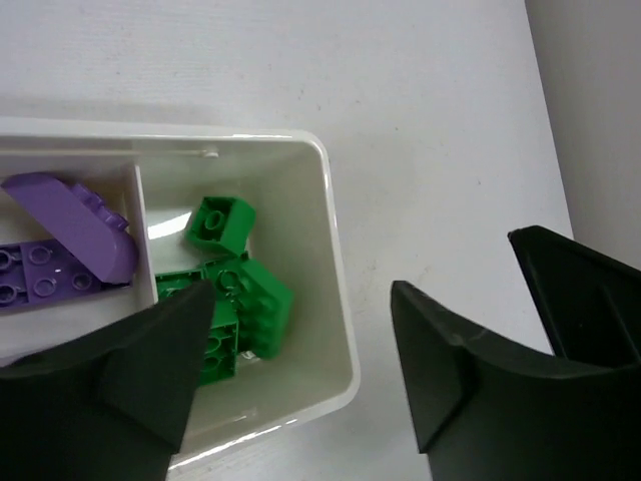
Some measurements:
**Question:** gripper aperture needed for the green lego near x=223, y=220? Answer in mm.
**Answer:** I'd say 34 millimeters.

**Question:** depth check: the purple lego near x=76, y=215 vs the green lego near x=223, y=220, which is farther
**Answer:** It would be the green lego.

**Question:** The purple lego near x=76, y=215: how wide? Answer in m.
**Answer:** The purple lego near x=76, y=215: about 0.026 meters.

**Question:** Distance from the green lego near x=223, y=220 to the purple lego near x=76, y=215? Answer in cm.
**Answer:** The distance is about 7.6 centimeters.

